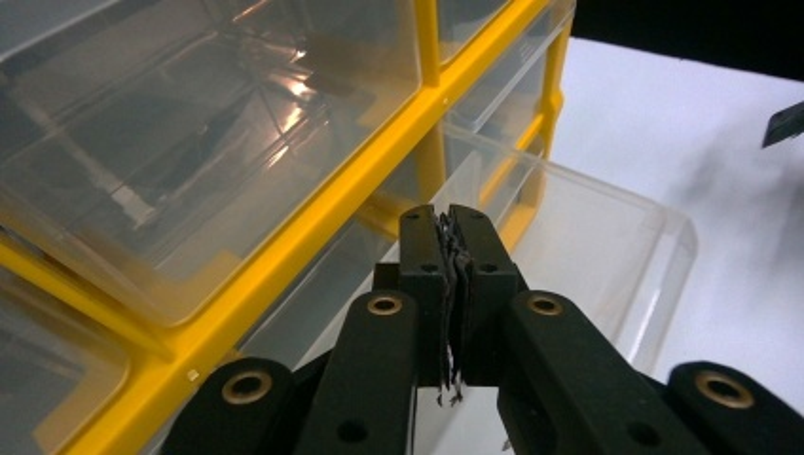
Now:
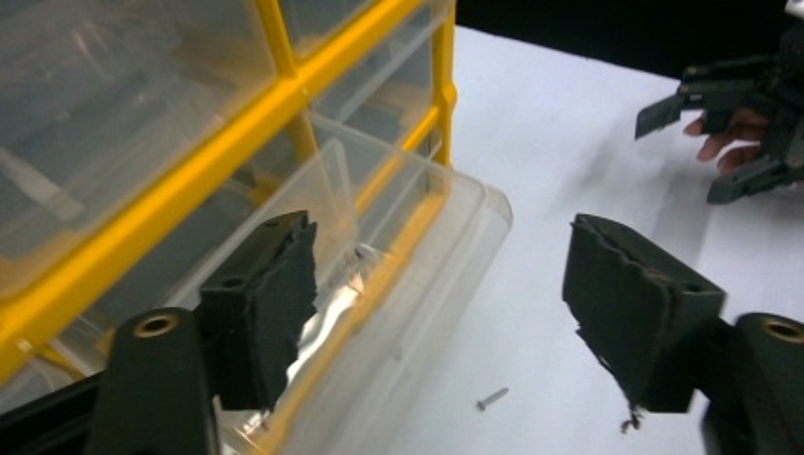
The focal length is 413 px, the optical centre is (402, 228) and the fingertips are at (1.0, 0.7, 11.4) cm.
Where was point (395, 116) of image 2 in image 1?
[497, 124]
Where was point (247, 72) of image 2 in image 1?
[386, 81]
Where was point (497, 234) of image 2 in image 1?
[681, 263]
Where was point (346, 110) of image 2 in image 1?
[480, 121]
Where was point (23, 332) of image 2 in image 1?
[194, 359]
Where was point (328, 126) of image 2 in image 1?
[467, 137]
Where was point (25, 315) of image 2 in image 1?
[196, 341]
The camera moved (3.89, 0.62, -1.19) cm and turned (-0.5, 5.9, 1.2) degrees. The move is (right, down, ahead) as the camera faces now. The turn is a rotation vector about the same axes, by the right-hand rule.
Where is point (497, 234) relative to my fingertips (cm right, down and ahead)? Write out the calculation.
In image 1: (681, 263)
Lens distortion: small
Corrected for the turn = (681, 263) rotated by (0.5, -5.9, -1.2) degrees = (623, 252)
Disparity in x = 623 - 497 = 126 px
Pixels from centre = 623 - 402 = 221 px
Depth = (focal length * move right - pixels from centre * move ahead) / disparity = (413 * 3.89 - 221 * (-1.19)) / 126 = (1606.57 - (-262.99)) / 126 = 1869.56 / 126 = 14.8 cm
Right of the camera = (x - centre x) * depth / focal length = (497 - 402) * 14.8 / 413 = 3.4 cm
Down from the camera = (y - centre y) * depth / focal length = (234 - 228) * 14.8 / 413 = 0.2 cm
From the fingertips = (right, down, depth) - fingertips = (3.4, 0.2, 14.8) - (1.0, 0.7, 11.4) = (2.4, -0.5, 3.4) cm
Would the fingertips close on that exact spot? no
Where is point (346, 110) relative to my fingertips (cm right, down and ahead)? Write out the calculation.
In image 1: (480, 121)
Lens distortion: small
Corrected for the turn = (480, 121) rotated by (0.5, -5.9, -1.2) degrees = (435, 117)
Disparity in x = 435 - 346 = 89 px
Pixels from centre = 435 - 402 = 33 px
Depth = (focal length * move right - pixels from centre * move ahead) / disparity = (413 * 3.89 - 33 * (-1.19)) / 89 = (1606.57 - (-39.27)) / 89 = 1645.84 / 89 = 18.5 cm
Right of the camera = (x - centre x) * depth / focal length = (346 - 402) * 18.5 / 413 = -2.5 cm
Down from the camera = (y - centre y) * depth / focal length = (110 - 228) * 18.5 / 413 = -5.3 cm
From the fingertips = (right, down, depth) - fingertips = (-2.5, -5.3, 18.5) - (1.0, 0.7, 11.4) = (-3.5, -6.0, 7.1) cm
Would the fingertips close on that exact spot? no
